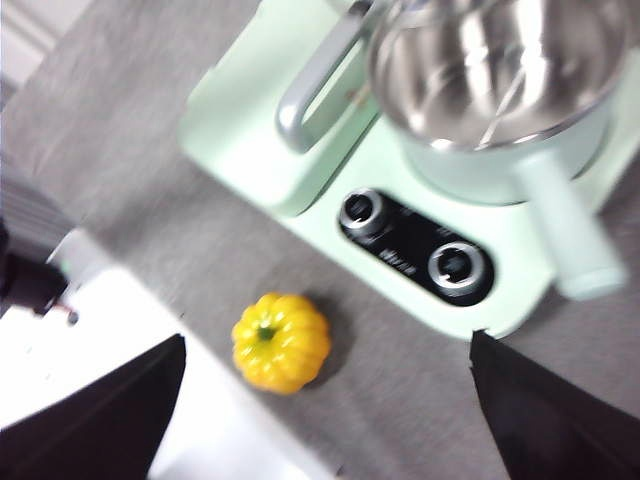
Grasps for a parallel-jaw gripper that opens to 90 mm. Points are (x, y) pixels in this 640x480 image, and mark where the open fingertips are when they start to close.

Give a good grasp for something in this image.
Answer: [[417, 274], [503, 264]]

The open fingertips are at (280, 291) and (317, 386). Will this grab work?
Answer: Yes

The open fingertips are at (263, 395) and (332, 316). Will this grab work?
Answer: Yes

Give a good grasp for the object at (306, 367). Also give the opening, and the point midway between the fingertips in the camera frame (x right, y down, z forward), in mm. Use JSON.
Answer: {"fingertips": [[270, 395], [303, 292]], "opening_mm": 90, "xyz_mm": [-35, 90, 388]}

